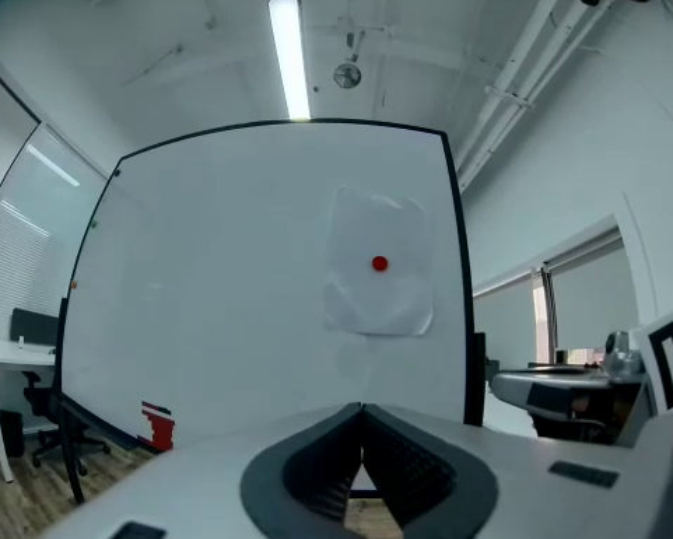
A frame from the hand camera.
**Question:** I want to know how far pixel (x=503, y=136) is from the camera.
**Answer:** ~1.396 meters

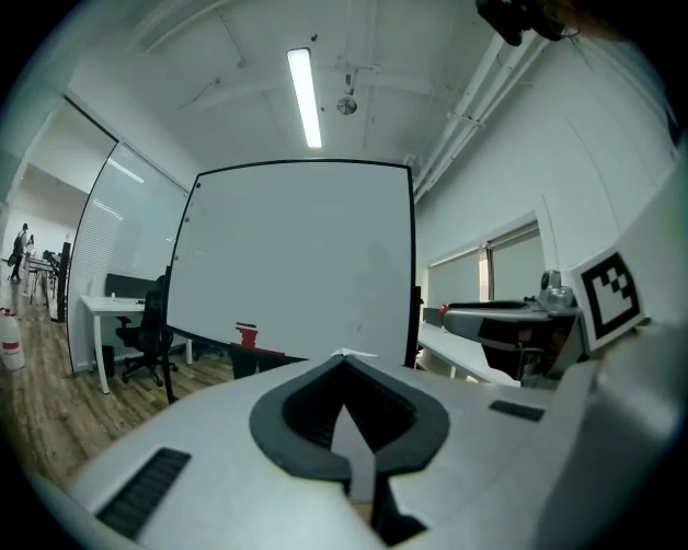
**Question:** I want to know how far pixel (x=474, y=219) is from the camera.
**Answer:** ~1.620 meters

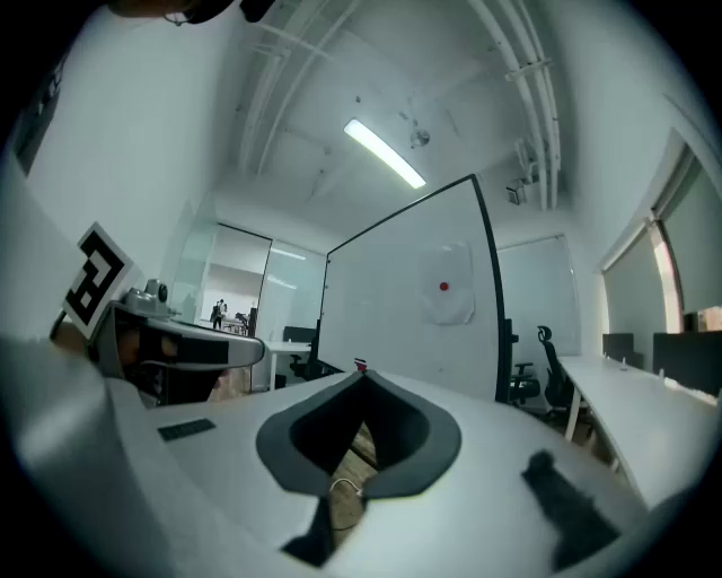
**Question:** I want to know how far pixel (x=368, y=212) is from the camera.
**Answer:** ~3.670 meters

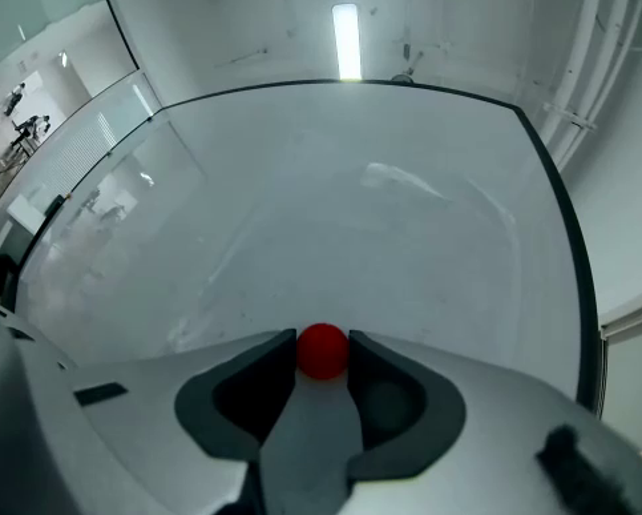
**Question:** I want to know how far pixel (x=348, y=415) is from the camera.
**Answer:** ~0.090 meters

